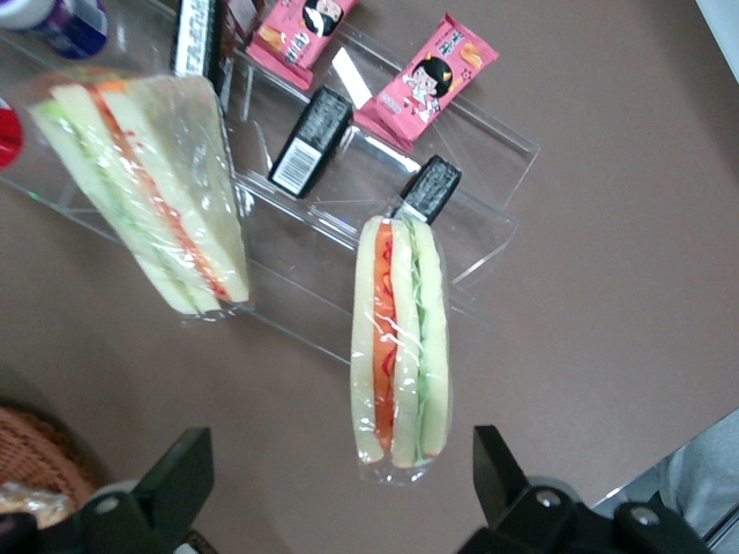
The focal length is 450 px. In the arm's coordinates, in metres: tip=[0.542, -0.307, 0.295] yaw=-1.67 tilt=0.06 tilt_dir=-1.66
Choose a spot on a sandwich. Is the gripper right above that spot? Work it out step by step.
Sandwich: at (400, 338)
Where the gripper would land: (347, 359)
Gap right in the image: about 0.027 m
Gap up in the image: about 0.010 m
Image right, in the arm's axes = (cos(yaw), sin(yaw)) = (cos(-1.67), sin(-1.67)) = (-0.099, -0.995)
Image up, in the arm's axes = (-sin(yaw), cos(yaw)) = (0.995, -0.099)
Move = gap right * image right + gap up * image up = 0.027 * (-0.099, -0.995) + 0.010 * (0.995, -0.099) = (0.007, -0.028) m
New position = tip + move = (0.542, -0.307) + (0.007, -0.028) = (0.549, -0.335) m
Length of the move = sqrt(0.007^2 + (-0.028)^2) = 0.029 m
Lined up (within 0.02 m)? 0.029 >= 0.02, so no
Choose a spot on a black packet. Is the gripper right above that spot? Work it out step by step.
Black packet: at (430, 191)
Where the gripper would land: (347, 359)
Gap right in the image: about 0.058 m
Gap up in the image: about 0.091 m
Image right, in the arm's axes = (cos(yaw), sin(yaw)) = (cos(-1.67), sin(-1.67)) = (-0.099, -0.995)
Image up, in the arm's axes = (-sin(yaw), cos(yaw)) = (0.995, -0.099)
Move = gap right * image right + gap up * image up = 0.058 * (-0.099, -0.995) + 0.091 * (0.995, -0.099) = (0.085, -0.067) m
New position = tip + move = (0.542, -0.307) + (0.085, -0.067) = (0.627, -0.374) m
Length of the move = sqrt(0.085^2 + (-0.067)^2) = 0.108 m
Lined up (within 0.02 m)? 0.108 >= 0.02, so no
